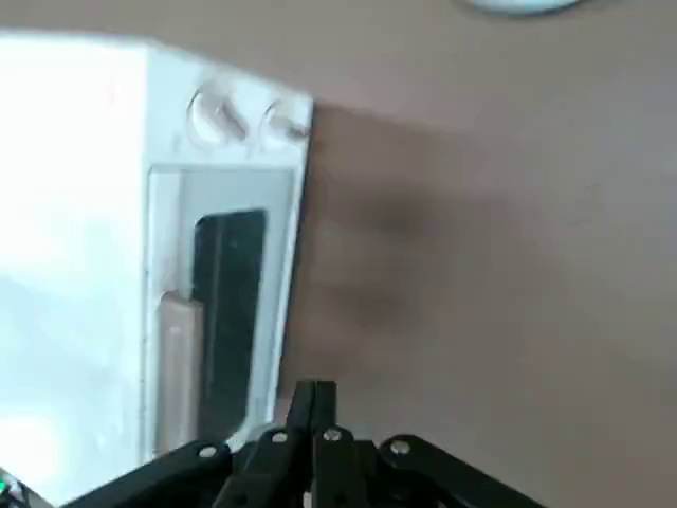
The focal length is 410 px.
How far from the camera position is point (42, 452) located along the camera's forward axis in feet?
1.038

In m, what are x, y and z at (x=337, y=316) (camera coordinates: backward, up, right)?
(-0.405, -0.060, -0.002)

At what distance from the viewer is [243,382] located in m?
0.345

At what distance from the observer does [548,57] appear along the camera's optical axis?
28.6 cm

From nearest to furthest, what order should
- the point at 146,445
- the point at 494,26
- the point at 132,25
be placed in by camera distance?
the point at 146,445, the point at 494,26, the point at 132,25

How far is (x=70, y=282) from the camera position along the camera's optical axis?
251mm

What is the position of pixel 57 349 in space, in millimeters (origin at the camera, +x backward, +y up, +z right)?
(-275, -64, -191)

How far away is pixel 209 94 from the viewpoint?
23.4 cm

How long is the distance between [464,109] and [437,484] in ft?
0.955

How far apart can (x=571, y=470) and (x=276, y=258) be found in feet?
0.970

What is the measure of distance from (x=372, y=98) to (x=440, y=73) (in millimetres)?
59

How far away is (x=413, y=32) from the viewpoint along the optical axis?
12.79 inches

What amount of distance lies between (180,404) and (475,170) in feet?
0.873

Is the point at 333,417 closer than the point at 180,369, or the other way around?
the point at 333,417

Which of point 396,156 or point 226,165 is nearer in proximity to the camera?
point 226,165

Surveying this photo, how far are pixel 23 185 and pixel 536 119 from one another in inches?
13.69

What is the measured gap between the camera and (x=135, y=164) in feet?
0.678

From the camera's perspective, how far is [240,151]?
0.881 ft

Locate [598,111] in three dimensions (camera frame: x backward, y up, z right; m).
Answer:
(-0.278, 0.099, 0.177)

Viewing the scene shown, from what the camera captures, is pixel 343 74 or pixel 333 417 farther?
pixel 343 74

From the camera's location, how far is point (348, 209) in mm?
379

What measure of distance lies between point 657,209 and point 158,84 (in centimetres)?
31.6

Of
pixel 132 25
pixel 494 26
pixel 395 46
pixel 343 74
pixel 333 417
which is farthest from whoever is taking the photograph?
pixel 132 25
